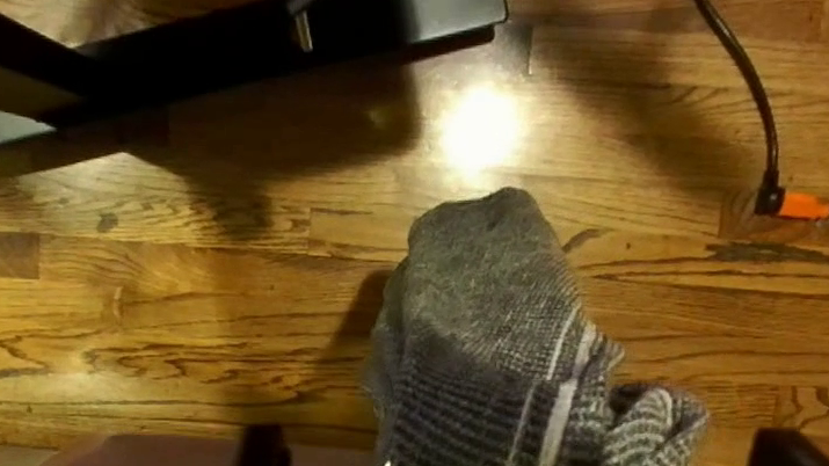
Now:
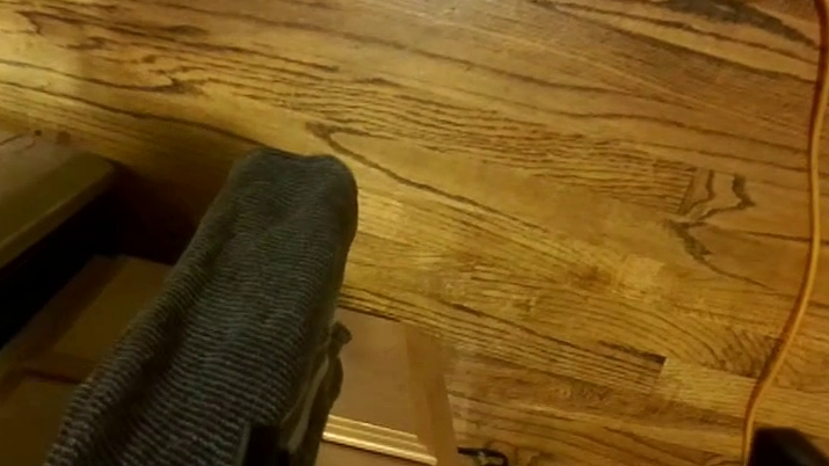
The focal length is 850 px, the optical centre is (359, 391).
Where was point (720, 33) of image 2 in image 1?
[768, 271]
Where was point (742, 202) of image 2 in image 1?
out of view
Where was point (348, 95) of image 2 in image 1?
hidden
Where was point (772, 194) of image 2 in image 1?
out of view
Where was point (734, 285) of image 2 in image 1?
out of view
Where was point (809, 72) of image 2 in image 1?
out of view
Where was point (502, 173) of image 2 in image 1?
hidden
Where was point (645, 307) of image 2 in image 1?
out of view
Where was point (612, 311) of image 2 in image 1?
out of view
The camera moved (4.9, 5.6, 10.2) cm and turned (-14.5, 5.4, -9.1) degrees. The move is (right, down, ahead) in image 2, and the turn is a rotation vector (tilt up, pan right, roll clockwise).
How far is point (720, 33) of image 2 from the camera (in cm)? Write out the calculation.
Same point in image 1: (768, 271)
Lens distortion: small
Corrected for the turn = (768, 271) rotated by (14.5, -5.4, 9.1) degrees = (725, 113)
Disparity in y = 113 - 33 = 80 px
Pixels from centre = 113 - 391 = -278 px
Depth = (focal length * move down - pixels from centre * move ahead) / disparity = (850 * 5.6 - (-278) * 10.2) / 80 = (4760 - (-2835.6)) / 80 = 7595.6 / 80 = 94.9 cm
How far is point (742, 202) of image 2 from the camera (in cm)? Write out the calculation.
Same point in image 1: out of view, so can't triangulate
Depth by eye ~ 100.4 cm
